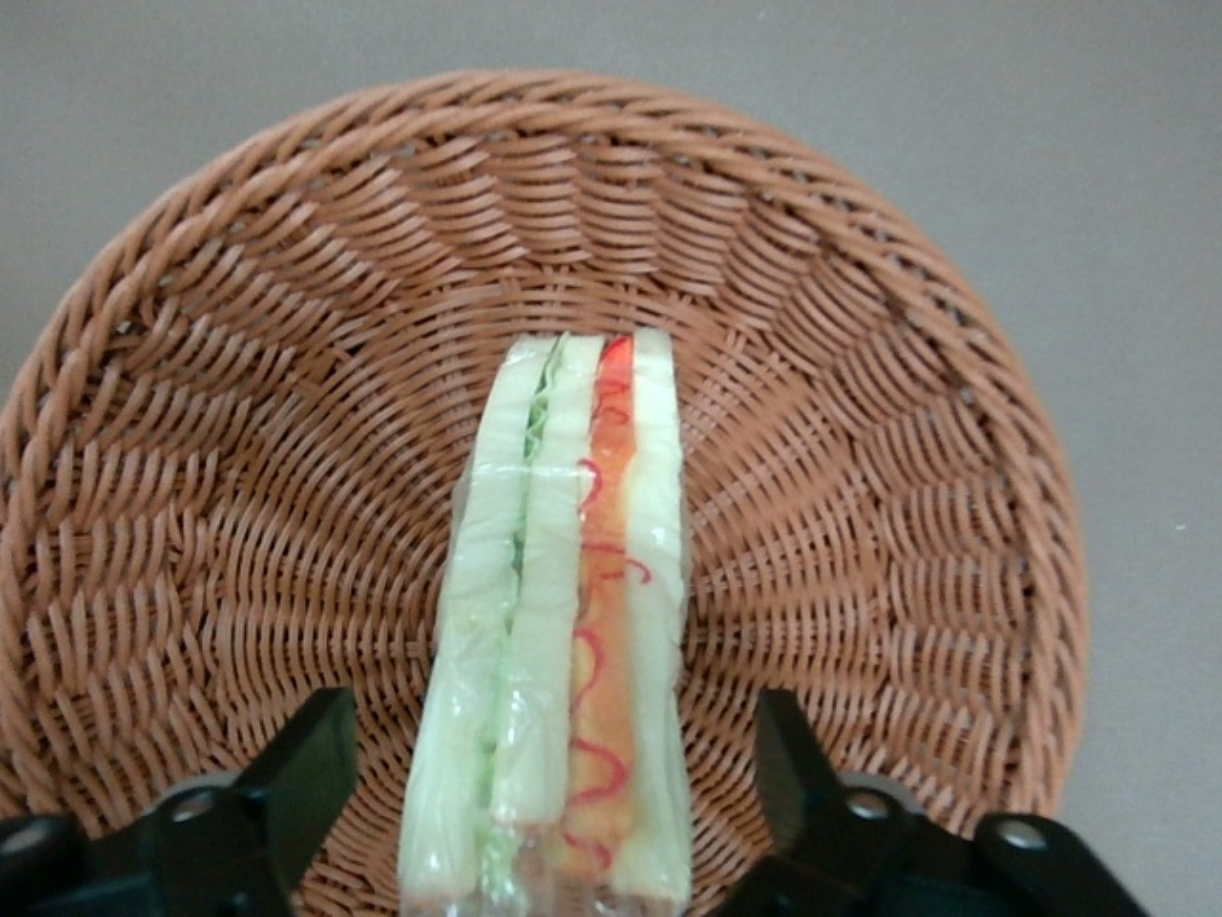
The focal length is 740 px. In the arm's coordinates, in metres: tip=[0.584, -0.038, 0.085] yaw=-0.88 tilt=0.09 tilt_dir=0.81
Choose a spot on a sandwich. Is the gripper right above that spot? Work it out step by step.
Sandwich: pixel (564, 629)
Spot straight below the gripper: (561, 705)
Offset right in the picture ≈ 0.003 m
Offset up in the picture ≈ 0.024 m
Picture right, in the arm's axes = (cos(yaw), sin(yaw)) = (cos(-0.88), sin(-0.88)) = (0.637, -0.771)
Picture up, in the arm's axes = (-sin(yaw), cos(yaw)) = (0.771, 0.637)
Move = offset right × picture right + offset up × picture up = 0.003 × (0.637, -0.771) + 0.024 × (0.771, 0.637) = (0.020, 0.013) m
Target = tip + move = (0.584, -0.038) + (0.020, 0.013) = (0.604, -0.025) m
Distance to move = √(0.020² + 0.013²) = 0.024 m
Lined up (within 0.02 m)? 0.024 ≥ 0.02, so no
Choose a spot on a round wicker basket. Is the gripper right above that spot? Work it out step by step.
Round wicker basket: pixel (230, 383)
Spot straight below the gripper: (561, 705)
Offset right in the picture ≈ -0.102 m
Offset up in the picture ≈ 0.076 m
Picture right, in the arm's axes = (cos(yaw), sin(yaw)) = (cos(-0.88), sin(-0.88)) = (0.637, -0.771)
Picture up, in the arm's axes = (-sin(yaw), cos(yaw)) = (0.771, 0.637)
Move = offset right × picture right + offset up × picture up = -0.102 × (0.637, -0.771) + 0.076 × (0.771, 0.637) = (-0.006, 0.127) m
Target = tip + move = (0.584, -0.038) + (-0.006, 0.127) = (0.578, 0.089) m
Distance to move = √((-0.006)² + 0.127²) = 0.127 m
Lined up (within 0.02 m)? 0.127 ≥ 0.02, so no
